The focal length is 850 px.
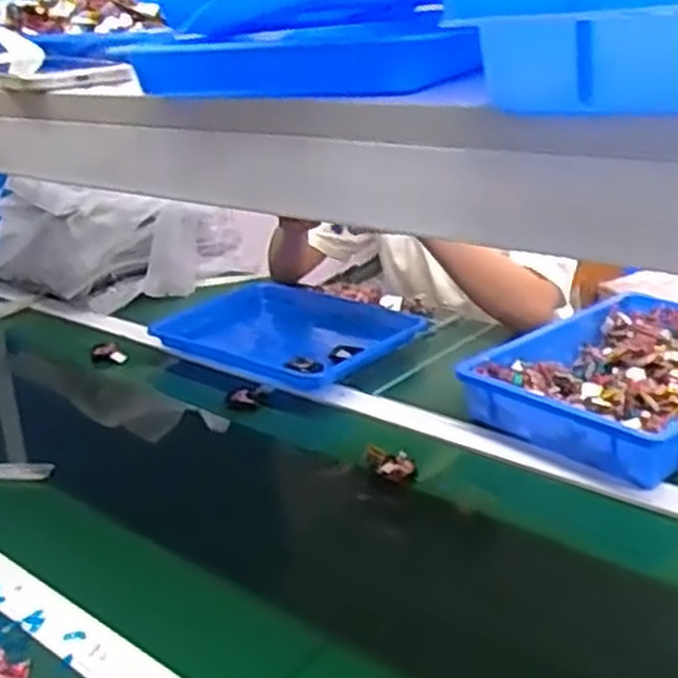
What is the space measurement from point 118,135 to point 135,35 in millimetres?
198

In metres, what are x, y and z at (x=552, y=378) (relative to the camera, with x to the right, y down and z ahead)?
(0.232, 0.042, 0.936)

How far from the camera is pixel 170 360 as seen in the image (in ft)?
3.96

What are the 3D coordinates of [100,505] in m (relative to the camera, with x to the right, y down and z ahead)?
(-0.427, 0.298, 1.535)

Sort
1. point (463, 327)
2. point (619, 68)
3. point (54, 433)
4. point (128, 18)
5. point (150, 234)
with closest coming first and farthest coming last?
point (619, 68) → point (128, 18) → point (463, 327) → point (150, 234) → point (54, 433)

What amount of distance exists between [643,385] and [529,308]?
0.23m

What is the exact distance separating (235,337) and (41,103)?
77.8 cm

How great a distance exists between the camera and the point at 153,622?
0.98 m

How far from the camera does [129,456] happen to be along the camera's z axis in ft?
5.07

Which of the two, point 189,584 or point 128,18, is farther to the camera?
point 189,584

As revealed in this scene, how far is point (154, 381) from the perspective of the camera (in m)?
1.21

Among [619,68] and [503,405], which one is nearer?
[619,68]

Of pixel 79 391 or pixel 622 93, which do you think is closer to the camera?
pixel 622 93

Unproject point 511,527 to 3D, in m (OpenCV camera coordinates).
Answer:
(0.256, 0.279, 1.290)

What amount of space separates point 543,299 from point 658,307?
14.1 centimetres

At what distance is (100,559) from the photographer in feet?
3.10

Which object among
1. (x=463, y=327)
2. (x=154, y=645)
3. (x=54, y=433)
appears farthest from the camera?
(x=54, y=433)

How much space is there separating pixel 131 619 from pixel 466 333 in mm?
561

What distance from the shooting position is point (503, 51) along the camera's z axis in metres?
0.28

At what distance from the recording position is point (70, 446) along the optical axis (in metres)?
1.52

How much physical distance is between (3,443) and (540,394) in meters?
1.08

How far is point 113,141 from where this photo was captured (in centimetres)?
47.2

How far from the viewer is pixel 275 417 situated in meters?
1.02
